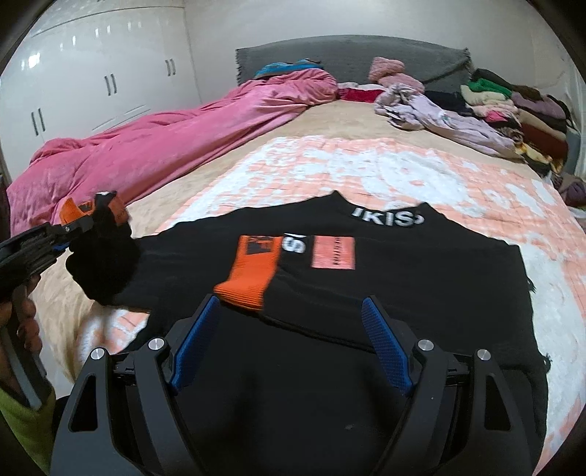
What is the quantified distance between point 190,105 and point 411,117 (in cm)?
255.9

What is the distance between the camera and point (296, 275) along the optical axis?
21.5cm

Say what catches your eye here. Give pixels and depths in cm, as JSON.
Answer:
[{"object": "pink duvet", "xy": [165, 138], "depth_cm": 52.6}, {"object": "black T-shirt", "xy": [402, 285], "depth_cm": 19.1}]

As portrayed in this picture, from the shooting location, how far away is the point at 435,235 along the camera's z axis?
0.754 feet

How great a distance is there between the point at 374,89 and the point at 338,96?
0.279 metres

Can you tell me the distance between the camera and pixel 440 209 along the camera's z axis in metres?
0.288

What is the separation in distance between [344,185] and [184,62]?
284.5 cm

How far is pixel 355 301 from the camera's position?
176 millimetres

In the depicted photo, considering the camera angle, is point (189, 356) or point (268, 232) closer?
point (189, 356)

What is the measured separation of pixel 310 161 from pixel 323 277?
321 mm

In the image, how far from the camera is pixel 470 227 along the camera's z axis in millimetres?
250

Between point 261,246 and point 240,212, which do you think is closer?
point 261,246

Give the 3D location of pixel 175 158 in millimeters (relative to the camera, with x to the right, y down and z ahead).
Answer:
(-313, -224, 522)

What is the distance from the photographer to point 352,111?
97.1 centimetres

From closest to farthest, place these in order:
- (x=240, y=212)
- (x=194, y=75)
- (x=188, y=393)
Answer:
(x=188, y=393) < (x=240, y=212) < (x=194, y=75)

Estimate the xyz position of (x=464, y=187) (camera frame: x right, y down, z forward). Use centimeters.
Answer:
(33.7, -10.4, 33.1)

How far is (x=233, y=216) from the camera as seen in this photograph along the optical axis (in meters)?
0.299

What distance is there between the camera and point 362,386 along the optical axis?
0.131 metres
